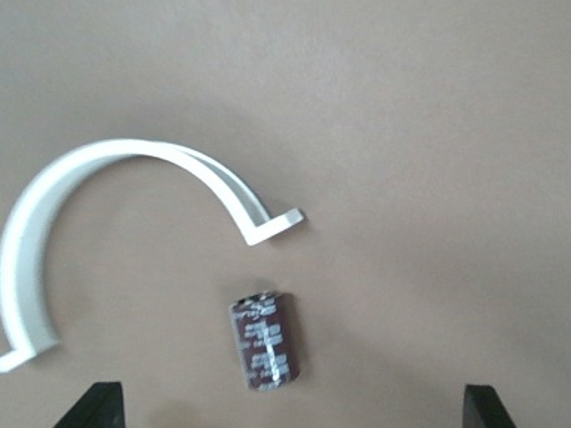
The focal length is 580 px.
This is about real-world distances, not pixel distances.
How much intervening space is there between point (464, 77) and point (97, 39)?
0.694ft

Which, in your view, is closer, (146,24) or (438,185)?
(438,185)

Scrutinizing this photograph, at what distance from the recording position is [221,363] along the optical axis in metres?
0.340

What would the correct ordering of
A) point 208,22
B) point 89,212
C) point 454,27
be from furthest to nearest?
point 89,212 → point 208,22 → point 454,27

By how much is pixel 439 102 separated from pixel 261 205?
0.367 feet

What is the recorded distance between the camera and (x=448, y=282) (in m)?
0.305

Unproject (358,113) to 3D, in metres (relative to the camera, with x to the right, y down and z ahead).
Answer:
(0.040, -0.055, 0.309)

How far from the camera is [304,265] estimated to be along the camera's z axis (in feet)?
1.060

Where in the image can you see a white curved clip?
[45, 200]

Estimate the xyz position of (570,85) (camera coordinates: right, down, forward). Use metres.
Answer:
(0.146, -0.066, 0.281)

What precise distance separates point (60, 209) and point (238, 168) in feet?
0.378

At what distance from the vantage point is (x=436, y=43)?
29.6cm

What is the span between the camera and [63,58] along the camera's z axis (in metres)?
0.348

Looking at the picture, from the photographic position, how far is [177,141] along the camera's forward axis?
1.100ft

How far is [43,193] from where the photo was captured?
0.339 m

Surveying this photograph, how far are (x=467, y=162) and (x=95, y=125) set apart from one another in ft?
0.706

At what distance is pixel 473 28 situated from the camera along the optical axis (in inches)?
11.44

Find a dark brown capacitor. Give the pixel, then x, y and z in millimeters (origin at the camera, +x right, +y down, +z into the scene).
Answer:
(264, 341), at (-10, 67, 305)

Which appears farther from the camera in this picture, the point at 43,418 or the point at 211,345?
the point at 43,418
